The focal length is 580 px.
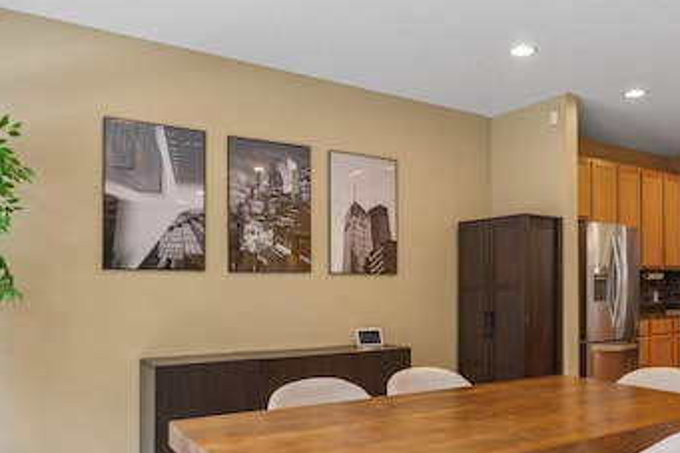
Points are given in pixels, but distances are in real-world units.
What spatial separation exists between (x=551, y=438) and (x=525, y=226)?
2857mm

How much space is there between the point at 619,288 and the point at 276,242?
9.13ft

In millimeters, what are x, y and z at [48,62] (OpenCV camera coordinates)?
(-1642, -907, 3551)

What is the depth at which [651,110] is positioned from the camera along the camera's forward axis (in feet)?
15.7

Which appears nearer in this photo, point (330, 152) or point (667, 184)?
point (330, 152)

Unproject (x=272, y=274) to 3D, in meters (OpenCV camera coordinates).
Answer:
(-0.46, 0.35, 4.05)

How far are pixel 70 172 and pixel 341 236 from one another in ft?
5.94

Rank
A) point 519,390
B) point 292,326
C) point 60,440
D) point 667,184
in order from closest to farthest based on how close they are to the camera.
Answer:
point 519,390
point 60,440
point 292,326
point 667,184

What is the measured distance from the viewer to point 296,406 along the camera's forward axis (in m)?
2.15

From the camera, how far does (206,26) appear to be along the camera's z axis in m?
3.58

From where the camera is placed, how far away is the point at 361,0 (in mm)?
3186

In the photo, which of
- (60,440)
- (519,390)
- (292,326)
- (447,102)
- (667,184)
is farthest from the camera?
(667,184)

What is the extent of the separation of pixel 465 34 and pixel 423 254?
180 cm

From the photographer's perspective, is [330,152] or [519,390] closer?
[519,390]

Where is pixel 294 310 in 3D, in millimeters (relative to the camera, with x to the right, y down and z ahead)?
(-317, 608, 4105)

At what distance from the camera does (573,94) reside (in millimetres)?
4463

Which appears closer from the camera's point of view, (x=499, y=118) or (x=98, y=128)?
(x=98, y=128)

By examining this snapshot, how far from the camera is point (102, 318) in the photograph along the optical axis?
11.5 ft

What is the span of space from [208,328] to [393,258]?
154 centimetres

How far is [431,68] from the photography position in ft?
13.4

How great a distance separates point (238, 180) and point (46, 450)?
1.98 meters

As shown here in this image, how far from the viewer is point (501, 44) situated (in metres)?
3.66

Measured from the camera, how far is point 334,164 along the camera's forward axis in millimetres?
4357
